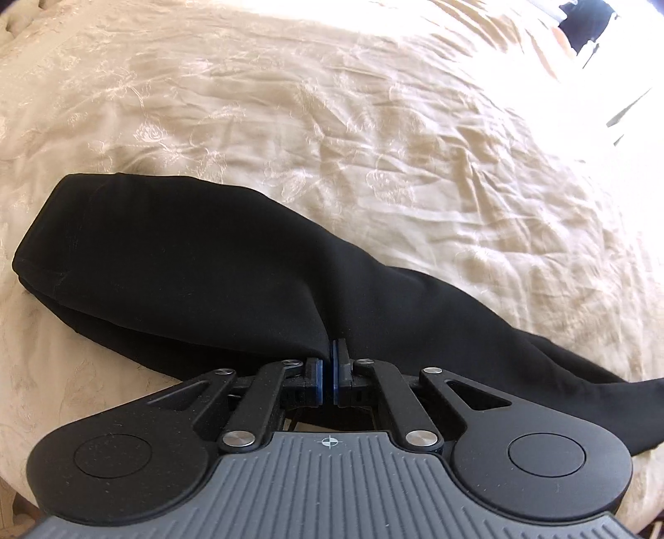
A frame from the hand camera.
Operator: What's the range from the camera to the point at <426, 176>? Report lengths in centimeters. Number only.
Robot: 34
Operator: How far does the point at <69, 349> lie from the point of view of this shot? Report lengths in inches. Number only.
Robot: 7
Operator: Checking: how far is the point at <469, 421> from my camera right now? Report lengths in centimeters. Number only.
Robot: 7
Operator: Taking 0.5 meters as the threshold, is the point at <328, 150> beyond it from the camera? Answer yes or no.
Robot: No.
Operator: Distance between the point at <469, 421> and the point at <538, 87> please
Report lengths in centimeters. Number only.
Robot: 93
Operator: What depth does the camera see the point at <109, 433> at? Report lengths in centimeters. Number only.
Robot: 5
